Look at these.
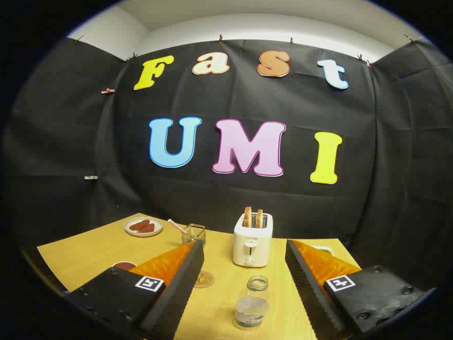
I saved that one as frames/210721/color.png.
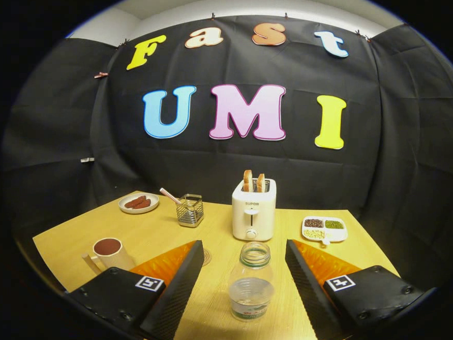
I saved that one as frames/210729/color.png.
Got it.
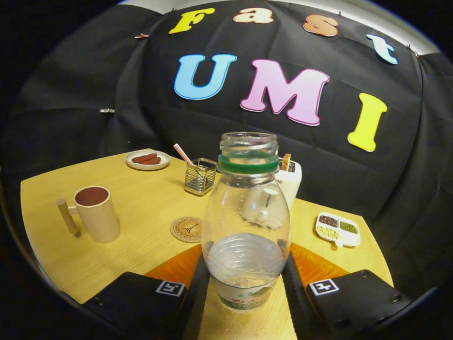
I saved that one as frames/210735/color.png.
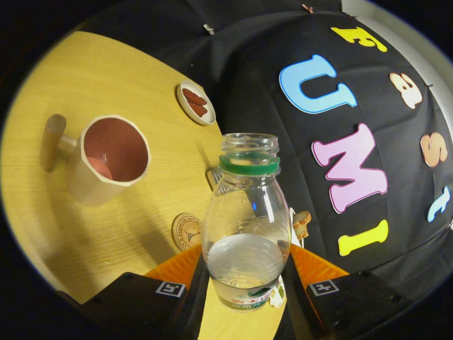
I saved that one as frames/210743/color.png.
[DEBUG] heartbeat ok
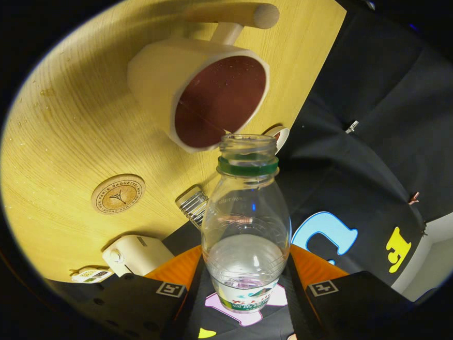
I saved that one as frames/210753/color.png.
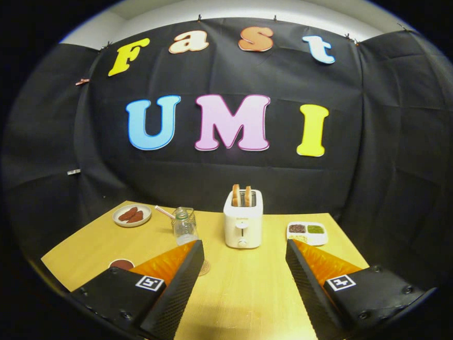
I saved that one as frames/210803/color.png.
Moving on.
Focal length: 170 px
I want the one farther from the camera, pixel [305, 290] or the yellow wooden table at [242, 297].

The yellow wooden table at [242, 297]

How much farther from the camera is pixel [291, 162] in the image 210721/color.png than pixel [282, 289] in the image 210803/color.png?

18.7 inches

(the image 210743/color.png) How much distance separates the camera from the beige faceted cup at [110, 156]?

6.9 inches

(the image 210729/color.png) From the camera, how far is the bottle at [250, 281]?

6.3 inches

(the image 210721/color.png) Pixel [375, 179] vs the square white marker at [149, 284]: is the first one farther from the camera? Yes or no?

Yes

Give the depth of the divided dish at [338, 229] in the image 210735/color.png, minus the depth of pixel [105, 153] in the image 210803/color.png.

-19.7 inches

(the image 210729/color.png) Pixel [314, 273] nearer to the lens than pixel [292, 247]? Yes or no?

Yes

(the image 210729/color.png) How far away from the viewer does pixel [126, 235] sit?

17.8 inches

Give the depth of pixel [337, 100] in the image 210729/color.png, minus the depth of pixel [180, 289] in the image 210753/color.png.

22.1 inches

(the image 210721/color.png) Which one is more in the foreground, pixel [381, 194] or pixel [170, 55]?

Pixel [381, 194]

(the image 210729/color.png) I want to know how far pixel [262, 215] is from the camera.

16.5 inches

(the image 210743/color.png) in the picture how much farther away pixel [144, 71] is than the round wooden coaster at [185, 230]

5.0 inches

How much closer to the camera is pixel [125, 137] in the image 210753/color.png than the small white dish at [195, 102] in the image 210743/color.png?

14.9 inches

